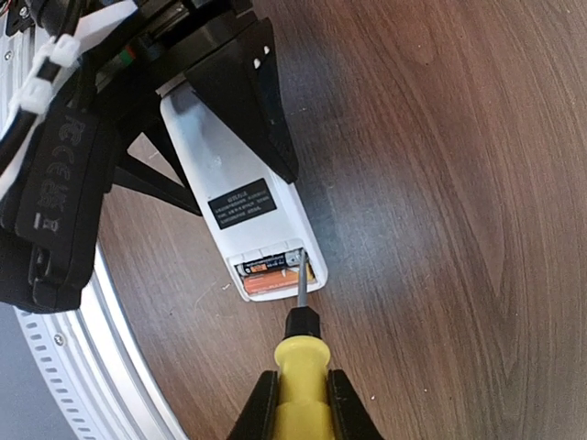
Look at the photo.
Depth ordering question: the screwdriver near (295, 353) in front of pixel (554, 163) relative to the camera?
yes
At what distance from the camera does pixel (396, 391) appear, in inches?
Approximately 7.9 in.
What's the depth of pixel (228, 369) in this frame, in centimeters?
Maybe 19.9 cm.
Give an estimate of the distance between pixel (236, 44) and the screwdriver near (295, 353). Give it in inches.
Somewhere around 3.9 in.
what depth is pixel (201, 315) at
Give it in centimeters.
It's 19.8 cm away.
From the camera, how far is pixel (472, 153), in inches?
It's roughly 7.7 in from the lens.
